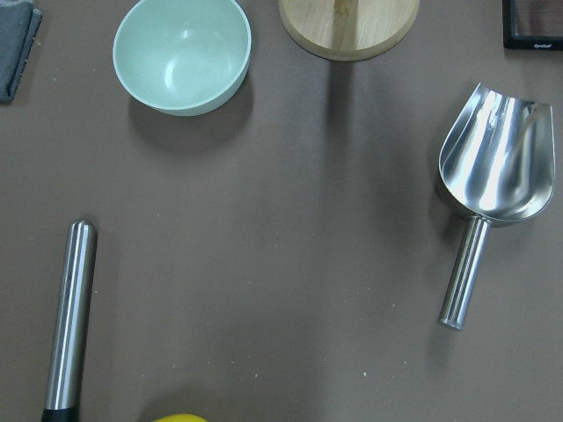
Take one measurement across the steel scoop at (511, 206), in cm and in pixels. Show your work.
Real size ≈ 7.4 cm
Opposite edges: (454, 206), (546, 206)
Size in the image = 546 - 454 = 92 px
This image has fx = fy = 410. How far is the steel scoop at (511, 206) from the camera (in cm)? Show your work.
Depth = focal length * real size / size in the image = 410 * 7.4 / 92 = 33.0 cm
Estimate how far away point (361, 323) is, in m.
0.369
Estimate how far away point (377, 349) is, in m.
0.363
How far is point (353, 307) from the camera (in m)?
0.373
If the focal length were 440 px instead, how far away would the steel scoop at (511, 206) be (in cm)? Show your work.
Depth = focal length * real size / size in the image = 440 * 7.4 / 92 = 35.4 cm
